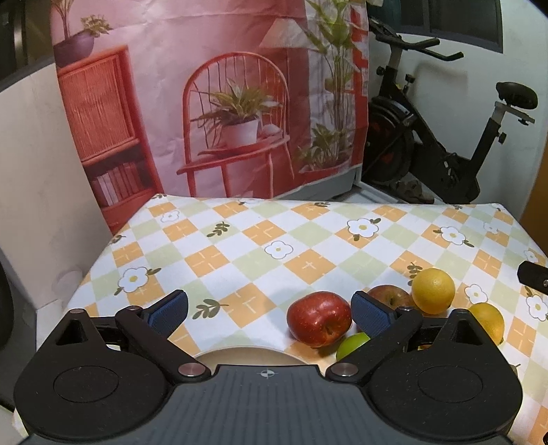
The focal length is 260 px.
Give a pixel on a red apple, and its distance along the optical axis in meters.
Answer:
[320,322], 0.242 meters

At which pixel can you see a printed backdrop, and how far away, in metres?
(211, 101), 0.744 metres

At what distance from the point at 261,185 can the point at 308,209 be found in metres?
0.547

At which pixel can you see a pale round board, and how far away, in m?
(245, 354), 0.243 m

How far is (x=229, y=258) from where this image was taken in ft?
1.307

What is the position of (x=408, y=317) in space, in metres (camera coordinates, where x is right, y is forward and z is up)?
(0.053, 0.087, -0.037)

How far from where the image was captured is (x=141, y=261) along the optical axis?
1.309 ft

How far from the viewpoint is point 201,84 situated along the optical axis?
69.7 cm

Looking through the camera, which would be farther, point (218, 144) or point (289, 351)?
point (218, 144)

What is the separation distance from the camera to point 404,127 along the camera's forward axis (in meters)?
1.113

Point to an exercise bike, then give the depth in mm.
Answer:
(438, 168), 1073 mm

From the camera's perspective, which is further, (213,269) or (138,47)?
(138,47)

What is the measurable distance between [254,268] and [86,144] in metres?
0.598

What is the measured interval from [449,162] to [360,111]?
0.504 m

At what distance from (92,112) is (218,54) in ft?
1.361

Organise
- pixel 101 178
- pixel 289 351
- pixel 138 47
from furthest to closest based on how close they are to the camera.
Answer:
pixel 101 178
pixel 138 47
pixel 289 351

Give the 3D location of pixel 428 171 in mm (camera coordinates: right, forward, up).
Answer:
(783, 1142, 266)

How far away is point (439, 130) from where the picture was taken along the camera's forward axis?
1.190 meters

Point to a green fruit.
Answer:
[351, 344]

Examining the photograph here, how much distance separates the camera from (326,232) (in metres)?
0.440

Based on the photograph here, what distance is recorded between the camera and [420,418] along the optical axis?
3.6cm

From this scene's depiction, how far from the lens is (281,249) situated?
1.341ft
